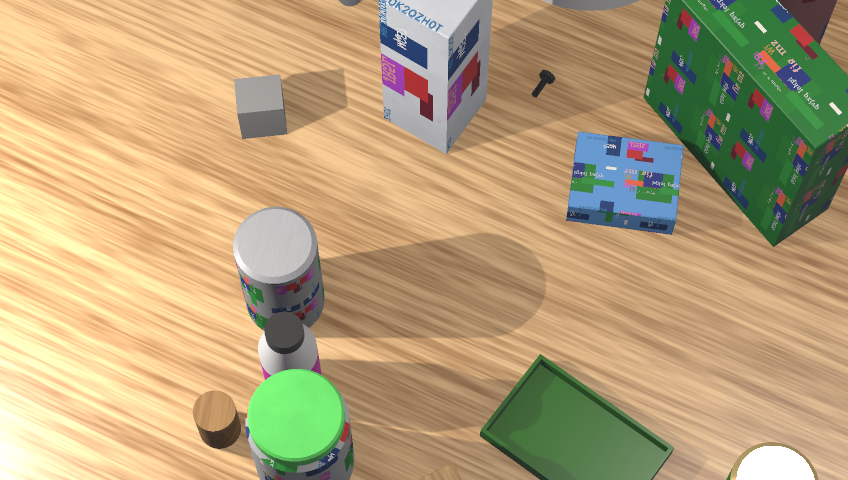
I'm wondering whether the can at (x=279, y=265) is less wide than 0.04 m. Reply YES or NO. NO.
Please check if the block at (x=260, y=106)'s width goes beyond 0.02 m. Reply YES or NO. YES.
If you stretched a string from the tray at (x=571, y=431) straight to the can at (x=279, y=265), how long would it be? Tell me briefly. 0.28 m or so.
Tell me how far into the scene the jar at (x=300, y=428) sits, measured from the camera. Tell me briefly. Estimated at 1.35 m.
